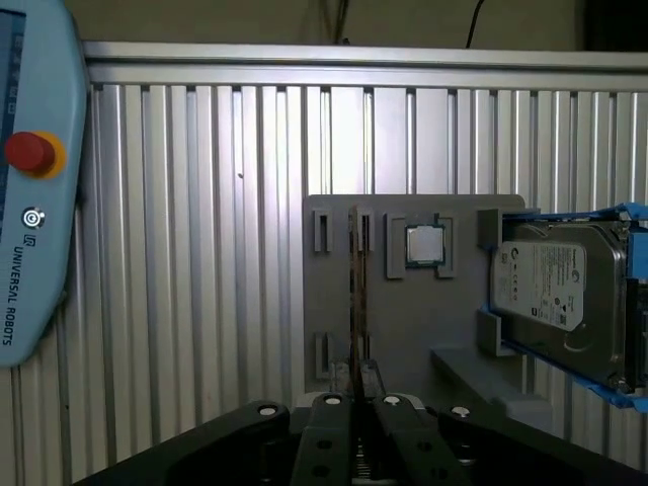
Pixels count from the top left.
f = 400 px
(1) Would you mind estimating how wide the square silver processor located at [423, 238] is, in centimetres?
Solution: The span of the square silver processor located at [423, 238] from edge to edge is 3.3 centimetres.
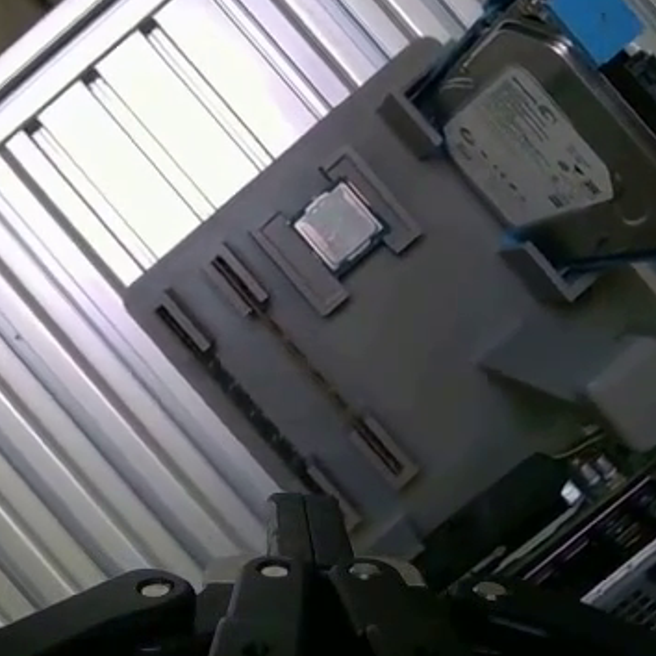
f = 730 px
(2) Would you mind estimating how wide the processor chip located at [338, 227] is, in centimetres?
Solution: The span of the processor chip located at [338, 227] from edge to edge is 3.3 centimetres.
